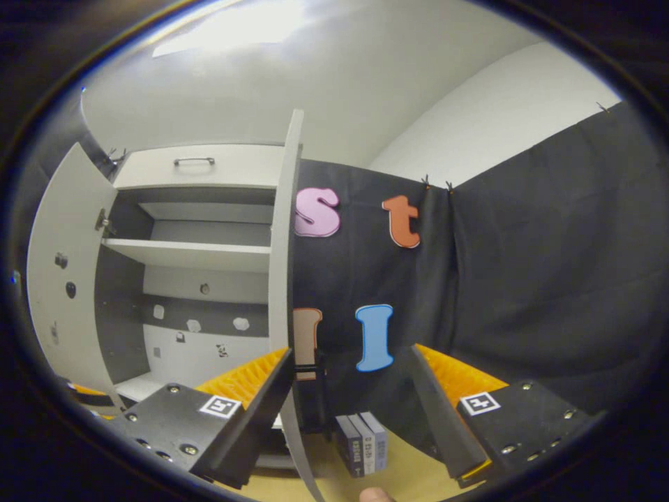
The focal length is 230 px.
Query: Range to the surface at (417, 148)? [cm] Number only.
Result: 152.9
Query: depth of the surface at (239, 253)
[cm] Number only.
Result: 45.8
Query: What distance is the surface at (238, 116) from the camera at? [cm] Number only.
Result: 153.6
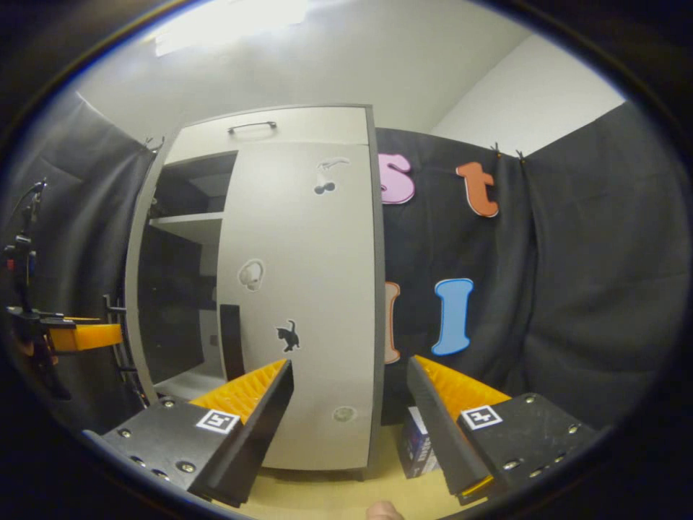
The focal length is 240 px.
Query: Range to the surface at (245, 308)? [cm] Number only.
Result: 38.2
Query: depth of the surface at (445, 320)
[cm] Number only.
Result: 76.3
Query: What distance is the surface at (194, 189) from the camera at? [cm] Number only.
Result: 58.0
